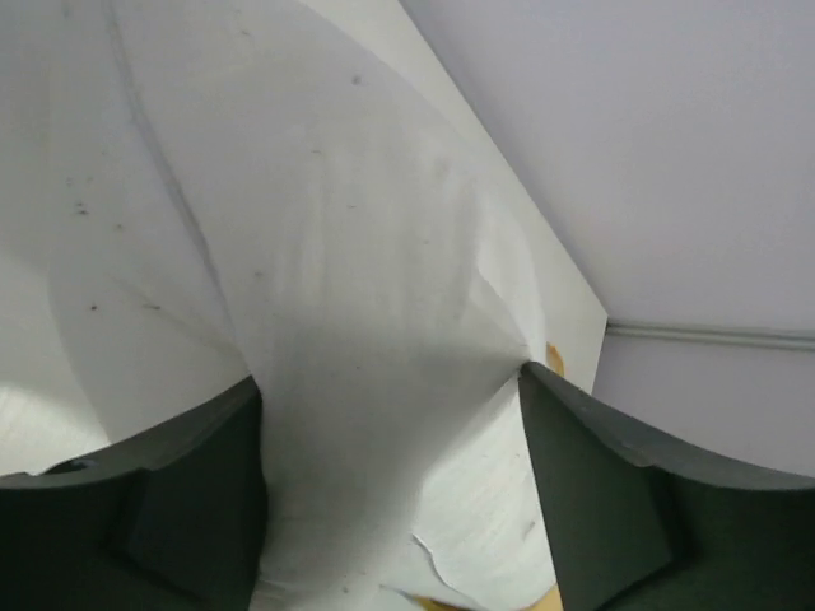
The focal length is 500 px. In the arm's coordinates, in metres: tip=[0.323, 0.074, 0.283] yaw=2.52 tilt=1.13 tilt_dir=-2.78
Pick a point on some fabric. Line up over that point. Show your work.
Fabric: pixel (278, 219)
Going straight down, the gripper lands at: (404, 370)
Error right in the image: about -0.027 m
Error up in the image: about 0.045 m
Image right, in the arm's axes = (cos(yaw), sin(yaw)) = (cos(2.52), sin(2.52)) = (-0.813, 0.582)
Image up, in the arm's axes = (-sin(yaw), cos(yaw)) = (-0.582, -0.813)
Move = error right * image right + error up * image up = -0.027 * (-0.813, 0.582) + 0.045 * (-0.582, -0.813) = (-0.004, -0.052) m
New position = tip + move = (0.323, 0.074) + (-0.004, -0.052) = (0.319, 0.022) m
Length of the move = sqrt((-0.004)^2 + (-0.052)^2) = 0.052 m
Lined up before the move (within 0.02 m)? 0.052 >= 0.02, so no
